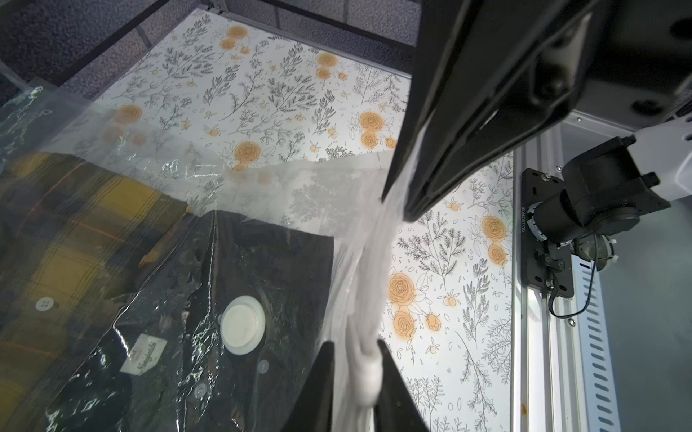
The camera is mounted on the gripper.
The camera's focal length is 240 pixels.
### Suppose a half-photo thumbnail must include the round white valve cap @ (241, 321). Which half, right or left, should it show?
Left

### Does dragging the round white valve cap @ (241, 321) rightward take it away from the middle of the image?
No

